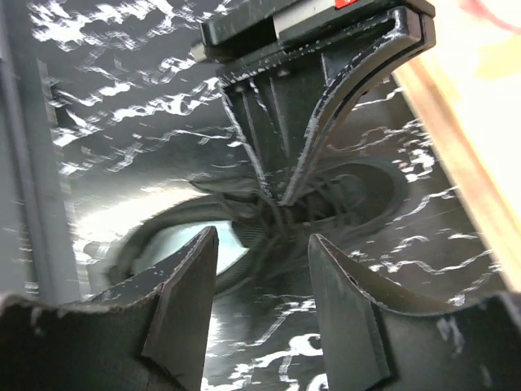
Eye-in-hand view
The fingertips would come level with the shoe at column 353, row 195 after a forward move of 10 cm.
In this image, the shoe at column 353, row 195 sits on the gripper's right.
